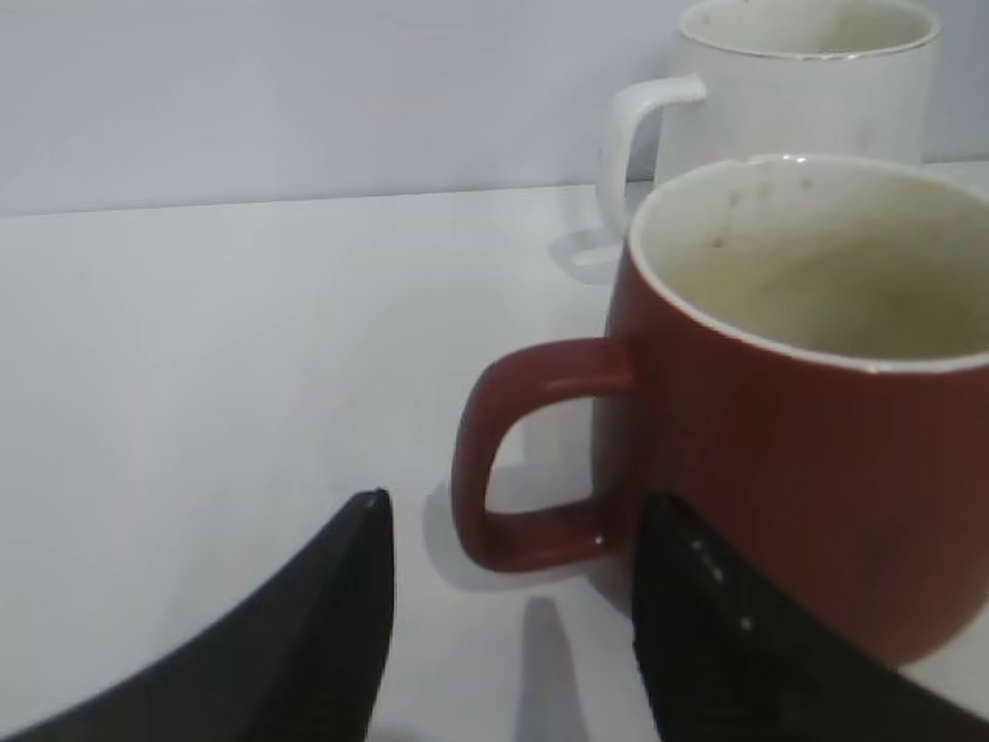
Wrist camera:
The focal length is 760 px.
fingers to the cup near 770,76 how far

0.173 metres

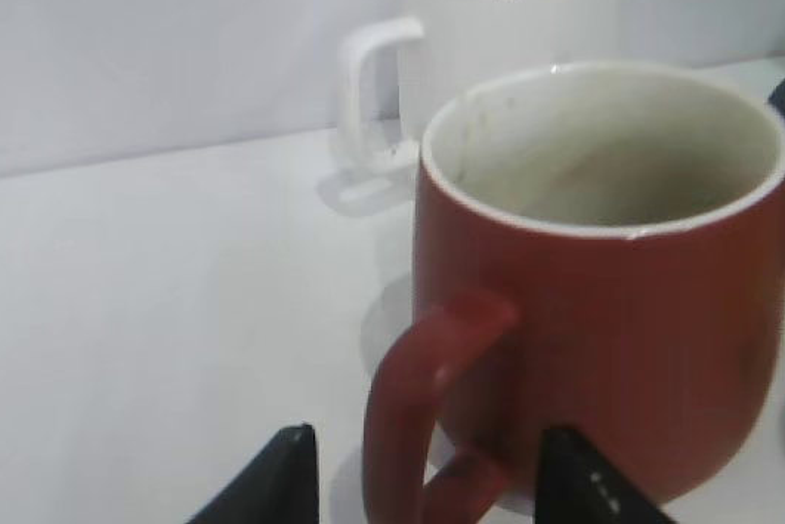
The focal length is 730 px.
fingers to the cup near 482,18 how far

0.169 metres

